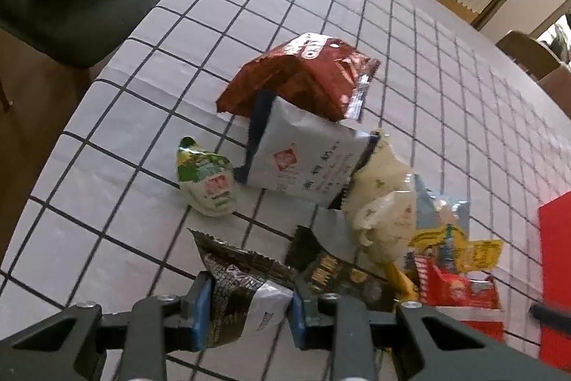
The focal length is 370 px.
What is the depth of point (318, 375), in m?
0.200
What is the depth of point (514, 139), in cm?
39.0
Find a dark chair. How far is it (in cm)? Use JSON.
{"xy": [57, 5], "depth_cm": 61.1}
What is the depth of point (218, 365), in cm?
18.6
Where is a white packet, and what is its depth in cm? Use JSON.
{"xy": [301, 161], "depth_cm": 21.3}
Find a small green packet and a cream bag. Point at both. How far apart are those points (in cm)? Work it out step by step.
Small green packet: at (206, 185), depth ≈ 21.0 cm
Cream bag: at (384, 205), depth ≈ 20.1 cm
Gap across the image ≈ 10.3 cm
Depth gap = 21.0 - 20.1 = 0.9 cm
Total distance = √(gap across the image² + depth gap²) = √(10.3² + 0.9²) = 10.3 cm
